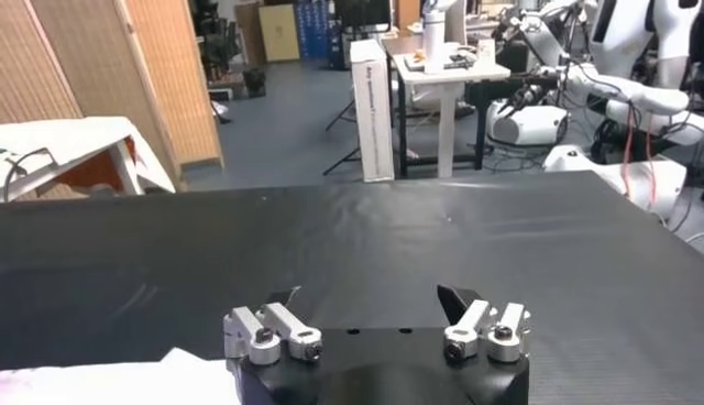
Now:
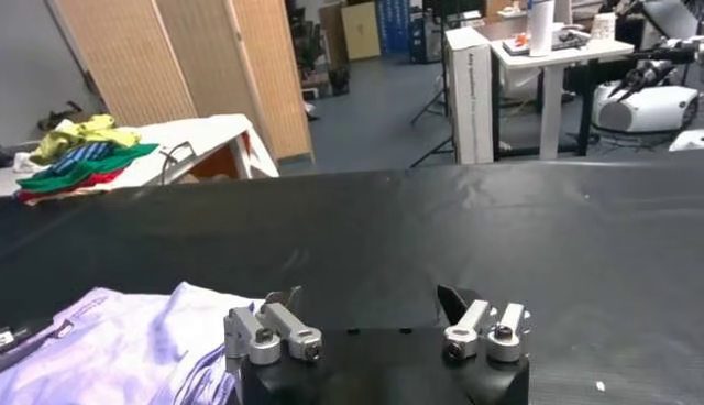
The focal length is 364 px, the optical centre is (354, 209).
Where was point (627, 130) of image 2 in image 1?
[515, 142]
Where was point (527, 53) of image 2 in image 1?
[423, 70]
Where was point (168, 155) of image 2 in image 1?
[16, 164]
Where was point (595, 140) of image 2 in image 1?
[490, 151]
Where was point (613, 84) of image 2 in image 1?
[503, 101]
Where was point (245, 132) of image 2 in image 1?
[129, 137]
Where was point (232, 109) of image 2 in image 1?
[121, 108]
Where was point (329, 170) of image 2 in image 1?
[239, 176]
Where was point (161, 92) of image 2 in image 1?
[31, 84]
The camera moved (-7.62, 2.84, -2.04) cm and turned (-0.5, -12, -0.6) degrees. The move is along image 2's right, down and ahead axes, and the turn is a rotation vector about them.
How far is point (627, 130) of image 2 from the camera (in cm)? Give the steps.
In image 1: (515, 142)
Lens distortion: small
Without the rotation = (515, 142) rotated by (0.5, 12, 0.6) degrees = (618, 132)
Shift in x = 618 - 627 = -9 px, too small to triangulate
Depth by eye ~ 228.3 cm
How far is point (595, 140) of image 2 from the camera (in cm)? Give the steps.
In image 1: (490, 151)
Lens distortion: small
Without the rotation = (490, 151) rotated by (0.5, 12, 0.6) degrees = (587, 143)
Shift in x = 587 - 595 = -8 px, too small to triangulate
Depth by eye ~ 235.8 cm
